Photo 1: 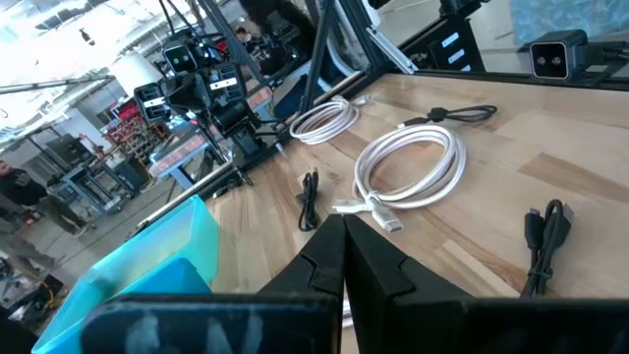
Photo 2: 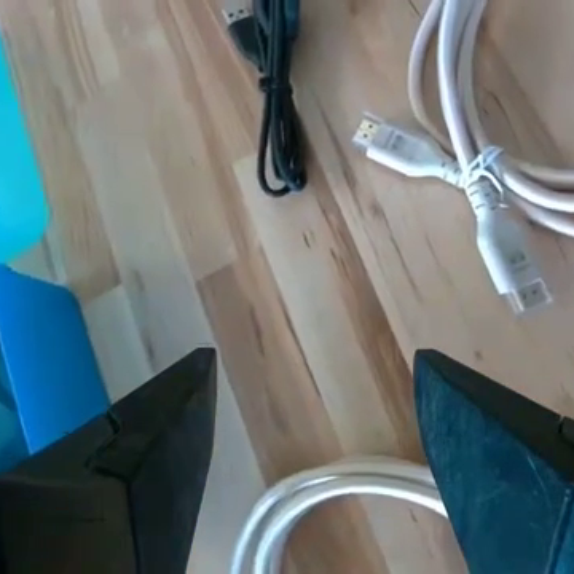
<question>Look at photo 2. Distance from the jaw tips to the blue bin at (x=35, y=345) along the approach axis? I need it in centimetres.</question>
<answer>13.9 centimeters</answer>
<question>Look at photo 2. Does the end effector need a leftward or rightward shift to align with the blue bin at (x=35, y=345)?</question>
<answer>left</answer>
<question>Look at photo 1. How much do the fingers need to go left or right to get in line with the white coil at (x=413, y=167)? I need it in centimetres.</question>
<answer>right: 11.0 centimeters</answer>
